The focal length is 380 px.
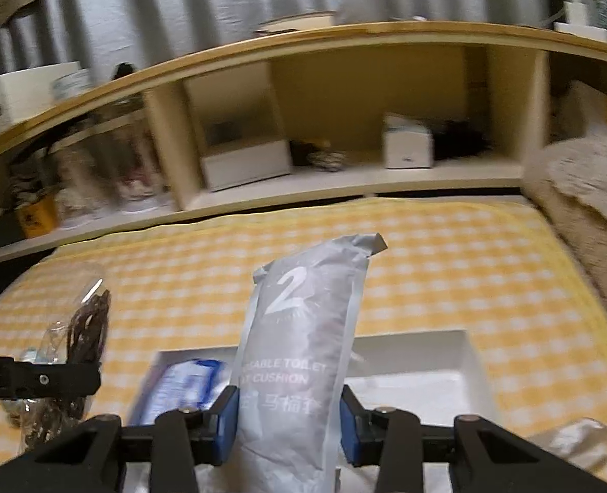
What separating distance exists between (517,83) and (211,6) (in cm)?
69.8

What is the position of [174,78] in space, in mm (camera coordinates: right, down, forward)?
(-214, -295, 584)

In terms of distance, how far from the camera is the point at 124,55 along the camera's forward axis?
838 mm

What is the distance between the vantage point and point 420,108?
81.6cm

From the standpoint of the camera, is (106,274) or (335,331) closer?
(335,331)

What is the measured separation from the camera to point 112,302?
0.528 meters

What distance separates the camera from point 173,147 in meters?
0.677

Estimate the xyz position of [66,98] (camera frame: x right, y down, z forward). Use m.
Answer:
(-0.456, -0.311, 0.605)

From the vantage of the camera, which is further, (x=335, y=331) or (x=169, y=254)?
(x=169, y=254)

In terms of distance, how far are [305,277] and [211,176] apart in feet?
2.131

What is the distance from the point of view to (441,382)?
0.334 meters

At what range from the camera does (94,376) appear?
150 mm

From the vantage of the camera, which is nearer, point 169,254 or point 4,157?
point 169,254

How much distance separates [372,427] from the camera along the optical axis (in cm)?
9.1

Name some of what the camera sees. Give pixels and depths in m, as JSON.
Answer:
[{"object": "yellow checked bedcover", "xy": [461, 262], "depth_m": 0.483}, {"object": "crumpled silvery packet", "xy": [574, 441], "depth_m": 0.226}]

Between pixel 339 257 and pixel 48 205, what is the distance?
0.931 metres

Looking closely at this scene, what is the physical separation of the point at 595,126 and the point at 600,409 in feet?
2.108

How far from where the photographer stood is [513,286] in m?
0.428
